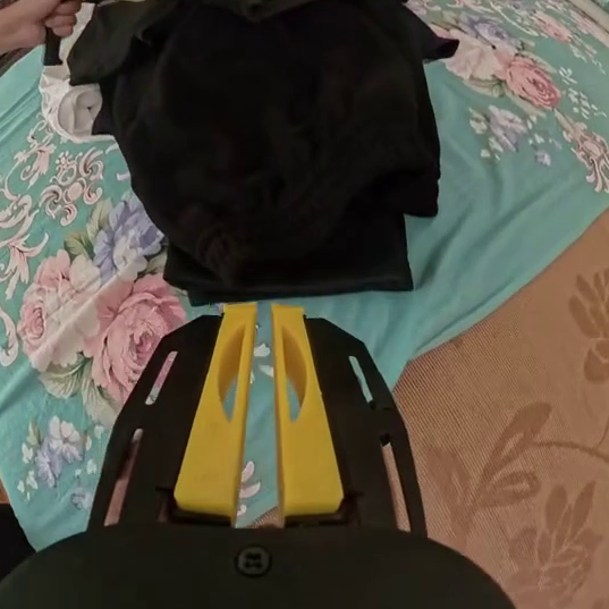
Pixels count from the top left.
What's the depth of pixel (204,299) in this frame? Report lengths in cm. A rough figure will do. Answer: around 38 centimetres
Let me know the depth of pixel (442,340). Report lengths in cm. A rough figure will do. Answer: around 39 centimetres
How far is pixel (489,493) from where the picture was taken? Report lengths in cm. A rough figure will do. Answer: around 34 centimetres
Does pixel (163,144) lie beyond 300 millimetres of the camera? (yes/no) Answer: yes
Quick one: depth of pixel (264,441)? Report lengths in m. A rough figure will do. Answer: around 0.35 metres
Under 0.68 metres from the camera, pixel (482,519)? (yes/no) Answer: yes
